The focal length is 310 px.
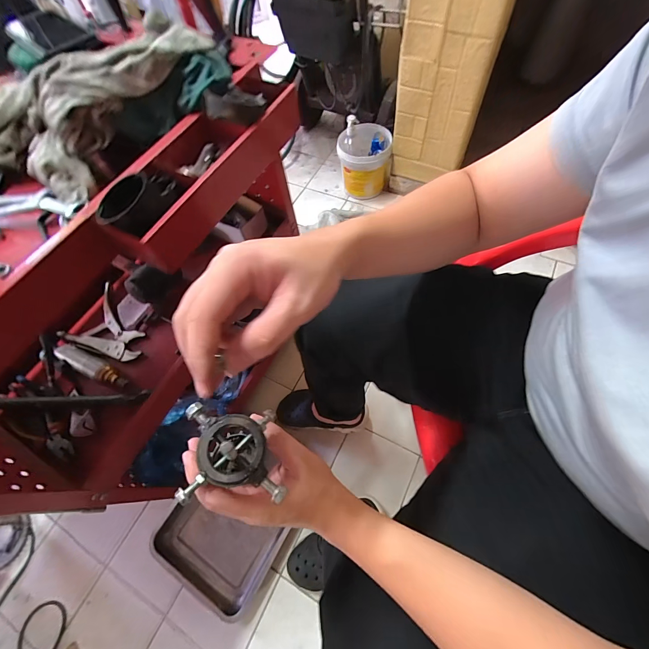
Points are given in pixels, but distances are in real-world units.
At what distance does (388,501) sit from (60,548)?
82.8 centimetres

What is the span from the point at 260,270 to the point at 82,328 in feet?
2.243

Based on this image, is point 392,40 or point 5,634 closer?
point 5,634

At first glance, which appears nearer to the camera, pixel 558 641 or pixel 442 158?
pixel 558 641

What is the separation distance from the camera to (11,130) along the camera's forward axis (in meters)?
0.392

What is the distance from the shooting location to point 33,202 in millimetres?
409

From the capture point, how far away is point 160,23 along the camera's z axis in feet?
1.242

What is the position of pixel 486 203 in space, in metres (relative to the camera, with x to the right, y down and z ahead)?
(0.160, -0.119, 0.308)

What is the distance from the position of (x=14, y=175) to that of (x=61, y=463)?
1.473 feet

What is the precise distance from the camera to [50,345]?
2.068ft

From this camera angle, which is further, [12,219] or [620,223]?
[12,219]

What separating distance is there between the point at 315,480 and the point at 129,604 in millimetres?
815

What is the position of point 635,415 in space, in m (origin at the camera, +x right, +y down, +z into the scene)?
(0.201, 0.059, 0.202)

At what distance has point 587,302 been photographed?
0.231 metres

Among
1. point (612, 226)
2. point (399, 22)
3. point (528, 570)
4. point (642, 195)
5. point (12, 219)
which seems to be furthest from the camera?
point (399, 22)

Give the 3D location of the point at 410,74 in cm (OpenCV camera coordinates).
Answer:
(23.9, -69.7, 87.3)

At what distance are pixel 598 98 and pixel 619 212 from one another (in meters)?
0.084

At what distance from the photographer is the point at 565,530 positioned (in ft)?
0.950

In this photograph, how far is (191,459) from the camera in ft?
0.779

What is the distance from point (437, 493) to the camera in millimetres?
383

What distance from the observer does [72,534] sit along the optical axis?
78.9cm

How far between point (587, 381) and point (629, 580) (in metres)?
0.165

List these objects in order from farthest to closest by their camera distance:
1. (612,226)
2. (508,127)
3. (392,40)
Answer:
(508,127), (392,40), (612,226)
